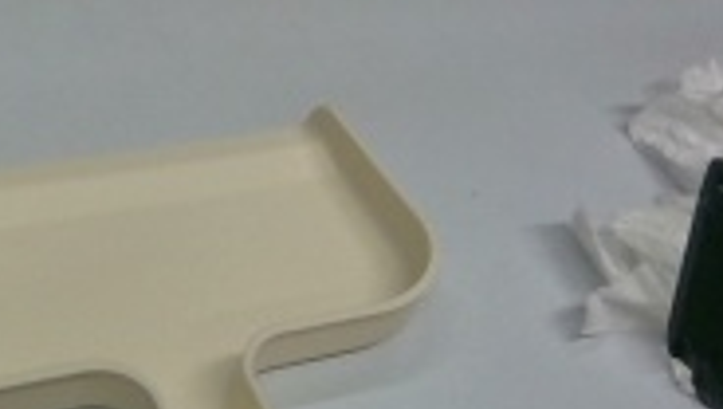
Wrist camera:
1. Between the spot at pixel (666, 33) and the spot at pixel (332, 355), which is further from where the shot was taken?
spot at pixel (666, 33)
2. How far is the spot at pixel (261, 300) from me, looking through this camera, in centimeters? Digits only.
25.0
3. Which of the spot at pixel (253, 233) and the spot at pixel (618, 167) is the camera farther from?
spot at pixel (618, 167)
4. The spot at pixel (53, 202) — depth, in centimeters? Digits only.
26.1
